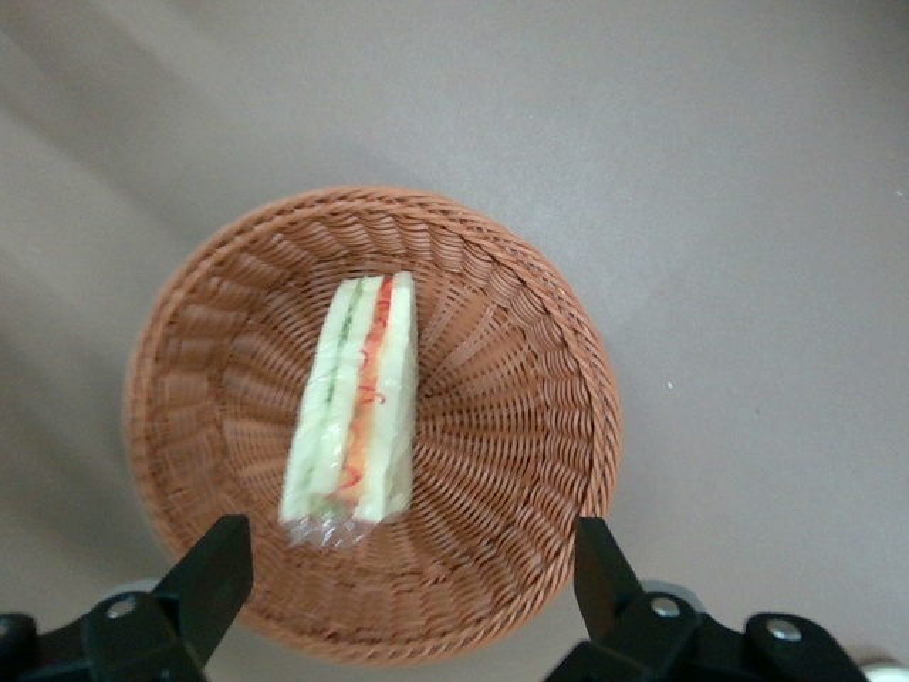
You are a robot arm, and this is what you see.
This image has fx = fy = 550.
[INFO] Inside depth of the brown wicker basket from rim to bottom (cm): 4.6 cm
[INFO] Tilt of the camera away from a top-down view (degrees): 9°
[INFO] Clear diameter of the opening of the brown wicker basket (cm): 27.4 cm
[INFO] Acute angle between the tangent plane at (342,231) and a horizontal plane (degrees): 59°
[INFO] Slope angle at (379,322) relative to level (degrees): 49°
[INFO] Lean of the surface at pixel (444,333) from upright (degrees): 89°
